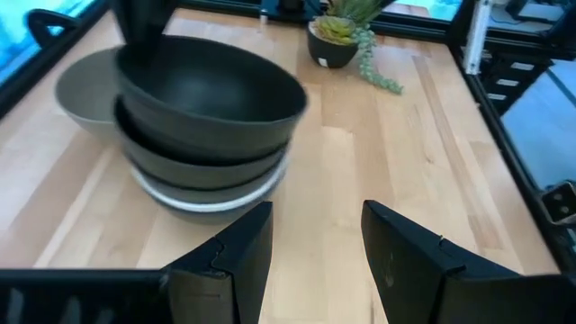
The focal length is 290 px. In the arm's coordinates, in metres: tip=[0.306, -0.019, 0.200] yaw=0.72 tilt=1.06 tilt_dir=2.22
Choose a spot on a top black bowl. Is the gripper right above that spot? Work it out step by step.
Top black bowl: pixel (211, 90)
Spot straight below the gripper: below the picture
Offset right in the picture ≈ -0.079 m
Offset up in the picture ≈ 0.189 m
Picture right, in the arm's axes = (cos(yaw), sin(yaw)) = (cos(0.72), sin(0.72)) = (0.752, 0.659)
Picture up, in the arm's axes = (-sin(yaw), cos(yaw)) = (-0.659, 0.752)
Move = offset right × picture right + offset up × picture up = -0.079 × (0.752, 0.659) + 0.189 × (-0.659, 0.752) = (-0.184, 0.090) m
New position = tip + move = (0.306, -0.019) + (-0.184, 0.090) = (0.122, 0.071) m
Length of the move = √((-0.184)² + 0.090²) = 0.205 m
Lined up (within 0.02 m)? 0.205 ≥ 0.02, so no
